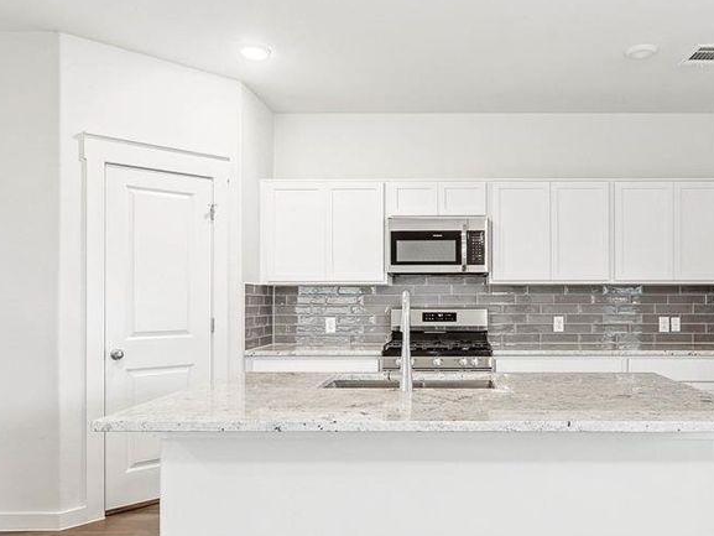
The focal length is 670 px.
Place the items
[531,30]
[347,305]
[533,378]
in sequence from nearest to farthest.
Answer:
[533,378]
[531,30]
[347,305]

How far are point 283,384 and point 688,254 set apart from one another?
135 inches

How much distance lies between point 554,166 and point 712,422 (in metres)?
3.62

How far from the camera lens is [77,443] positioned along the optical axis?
3902mm

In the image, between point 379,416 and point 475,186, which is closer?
point 379,416

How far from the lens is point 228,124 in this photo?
463 cm

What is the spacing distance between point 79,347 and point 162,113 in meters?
1.50

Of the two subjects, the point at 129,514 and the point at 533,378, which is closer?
the point at 533,378

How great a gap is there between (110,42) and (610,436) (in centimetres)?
351

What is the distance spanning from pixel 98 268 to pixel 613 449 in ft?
10.1

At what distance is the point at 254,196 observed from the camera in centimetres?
496

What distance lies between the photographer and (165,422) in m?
2.07

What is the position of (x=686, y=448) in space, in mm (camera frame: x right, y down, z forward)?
(1110, 609, 2130)

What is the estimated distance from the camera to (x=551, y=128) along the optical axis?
526 centimetres

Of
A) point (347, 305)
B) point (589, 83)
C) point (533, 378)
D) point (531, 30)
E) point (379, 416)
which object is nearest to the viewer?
point (379, 416)

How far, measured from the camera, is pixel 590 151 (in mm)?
5224

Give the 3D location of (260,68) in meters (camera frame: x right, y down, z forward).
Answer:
(-0.60, -1.26, 4.41)

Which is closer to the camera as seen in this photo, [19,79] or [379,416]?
[379,416]

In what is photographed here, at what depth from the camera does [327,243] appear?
198 inches

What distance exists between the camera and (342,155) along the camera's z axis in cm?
541

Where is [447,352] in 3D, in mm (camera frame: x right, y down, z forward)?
(644, 598, 4682)

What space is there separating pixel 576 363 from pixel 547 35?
218 cm

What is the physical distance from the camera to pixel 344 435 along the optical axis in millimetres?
2285
